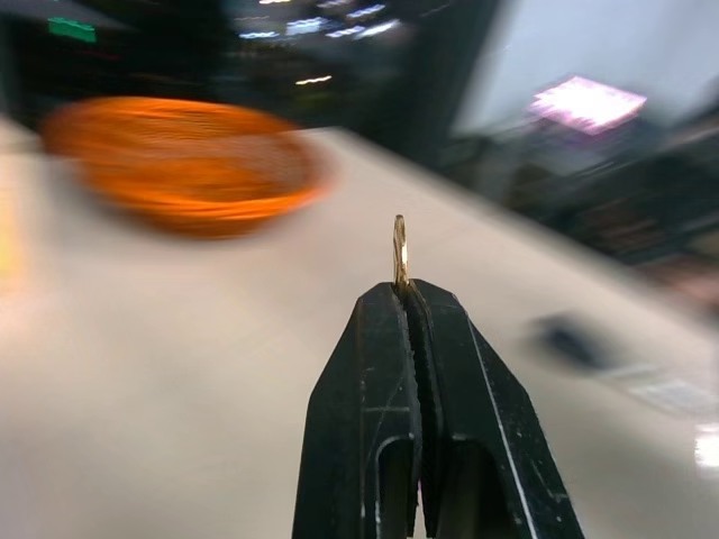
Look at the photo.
What depth does the camera see the spot at (x=343, y=370) at? 6.7 cm
What depth does the camera see the spot at (x=447, y=371) at? 6.6 cm
What depth does the camera see the spot at (x=415, y=494) at? 5.9 cm
